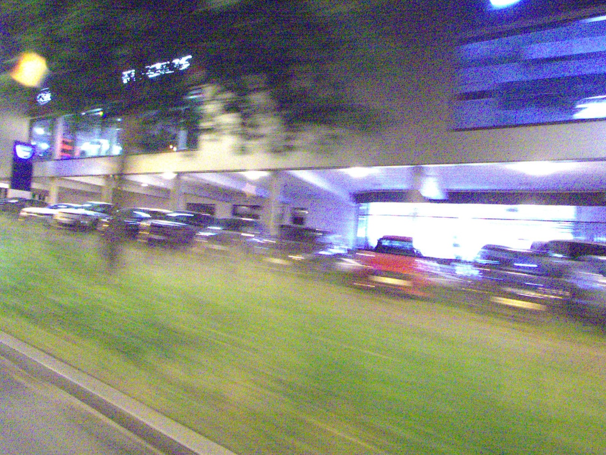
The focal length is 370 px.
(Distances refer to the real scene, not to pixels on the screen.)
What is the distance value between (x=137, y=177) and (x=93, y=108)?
55.3 feet

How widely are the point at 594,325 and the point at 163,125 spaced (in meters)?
9.84

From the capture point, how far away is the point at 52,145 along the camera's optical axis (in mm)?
24738

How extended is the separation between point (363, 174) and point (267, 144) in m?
11.0

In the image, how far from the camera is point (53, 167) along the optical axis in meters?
24.3

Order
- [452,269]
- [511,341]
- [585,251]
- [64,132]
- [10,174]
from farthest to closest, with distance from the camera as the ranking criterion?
[10,174]
[452,269]
[585,251]
[64,132]
[511,341]

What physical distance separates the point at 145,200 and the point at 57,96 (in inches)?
1301

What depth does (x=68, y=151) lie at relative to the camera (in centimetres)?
2351

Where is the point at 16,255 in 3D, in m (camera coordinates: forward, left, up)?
(5.71, 4.44, -0.42)

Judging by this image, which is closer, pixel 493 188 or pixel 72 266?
pixel 72 266

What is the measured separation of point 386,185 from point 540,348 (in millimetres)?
15215

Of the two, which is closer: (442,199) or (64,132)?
(64,132)

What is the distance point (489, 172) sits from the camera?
15438 millimetres

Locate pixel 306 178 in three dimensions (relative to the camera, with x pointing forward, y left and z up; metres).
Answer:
(18.21, -0.18, 2.26)

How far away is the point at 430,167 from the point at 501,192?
28.3 feet

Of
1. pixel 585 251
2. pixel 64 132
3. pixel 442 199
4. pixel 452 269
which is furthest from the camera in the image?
pixel 442 199

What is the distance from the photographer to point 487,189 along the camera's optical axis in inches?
764

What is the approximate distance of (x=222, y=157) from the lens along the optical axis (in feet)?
55.6

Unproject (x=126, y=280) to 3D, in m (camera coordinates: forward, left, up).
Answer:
(5.12, 2.44, -0.70)

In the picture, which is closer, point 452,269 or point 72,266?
point 72,266

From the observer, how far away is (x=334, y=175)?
741 inches

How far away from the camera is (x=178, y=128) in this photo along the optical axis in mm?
8051

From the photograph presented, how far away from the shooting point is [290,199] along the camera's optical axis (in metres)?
30.2
